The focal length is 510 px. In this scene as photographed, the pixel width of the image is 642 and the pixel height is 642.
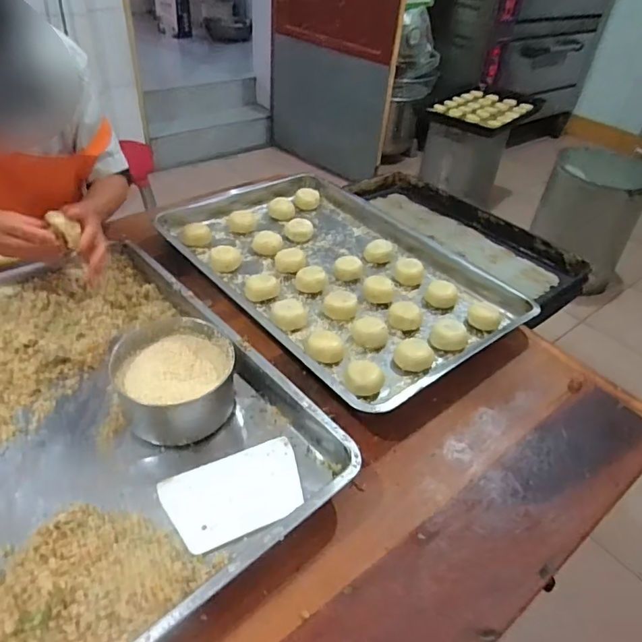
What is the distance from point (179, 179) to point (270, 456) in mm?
2276

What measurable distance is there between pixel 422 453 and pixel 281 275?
39.6cm

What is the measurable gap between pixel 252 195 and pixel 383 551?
0.747 m

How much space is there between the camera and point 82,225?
708mm

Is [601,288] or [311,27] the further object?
[311,27]

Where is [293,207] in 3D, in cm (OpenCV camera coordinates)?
(-5.5, -23.1, 103.0)

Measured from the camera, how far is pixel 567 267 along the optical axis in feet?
3.714

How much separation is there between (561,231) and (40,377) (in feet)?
5.969

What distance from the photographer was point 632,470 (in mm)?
618

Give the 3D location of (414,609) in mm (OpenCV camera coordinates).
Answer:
(90, 279, 490)

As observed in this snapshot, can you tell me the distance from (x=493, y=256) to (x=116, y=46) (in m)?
1.972

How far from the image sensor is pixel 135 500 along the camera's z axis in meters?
0.542

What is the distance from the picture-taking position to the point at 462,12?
94.35 inches

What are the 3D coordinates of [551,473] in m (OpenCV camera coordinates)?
(0.278, 0.184, 0.610)

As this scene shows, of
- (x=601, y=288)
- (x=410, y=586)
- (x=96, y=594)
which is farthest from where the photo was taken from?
(x=601, y=288)

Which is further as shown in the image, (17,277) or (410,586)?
(17,277)

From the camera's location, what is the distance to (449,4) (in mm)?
2413

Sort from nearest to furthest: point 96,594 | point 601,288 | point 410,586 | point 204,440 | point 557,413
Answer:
1. point 96,594
2. point 410,586
3. point 204,440
4. point 557,413
5. point 601,288

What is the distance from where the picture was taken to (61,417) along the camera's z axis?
626mm

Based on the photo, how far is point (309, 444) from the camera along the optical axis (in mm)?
598

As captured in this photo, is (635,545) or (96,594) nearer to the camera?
(96,594)

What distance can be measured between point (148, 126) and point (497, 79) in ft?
5.572

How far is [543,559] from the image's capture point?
53.2 centimetres
